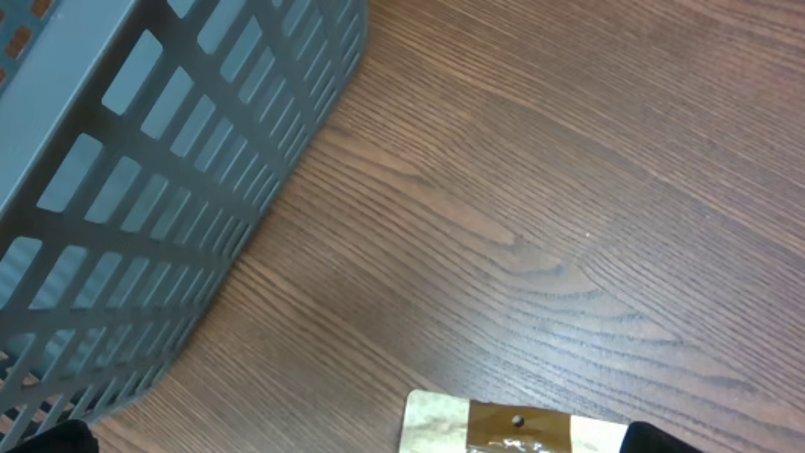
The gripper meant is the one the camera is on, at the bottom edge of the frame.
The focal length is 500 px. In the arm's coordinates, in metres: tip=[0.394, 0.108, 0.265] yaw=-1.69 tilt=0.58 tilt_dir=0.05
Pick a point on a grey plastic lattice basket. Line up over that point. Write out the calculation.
Grey plastic lattice basket: pixel (117, 114)
Spot straight below the gripper: (390, 361)
Gap right in the image: about -0.078 m
Gap up in the image: about 0.088 m
Image right, in the arm's axes = (cos(yaw), sin(yaw)) = (cos(-1.69), sin(-1.69)) = (-0.119, -0.993)
Image up, in the arm's axes = (-sin(yaw), cos(yaw)) = (0.993, -0.119)
Move = gap right * image right + gap up * image up = -0.078 * (-0.119, -0.993) + 0.088 * (0.993, -0.119) = (0.097, 0.067) m
Target = tip + move = (0.394, 0.108) + (0.097, 0.067) = (0.491, 0.175) m
Length of the move = sqrt(0.097^2 + 0.067^2) = 0.118 m
Already lined up (within 0.02 m)? 0.118 >= 0.02, so no
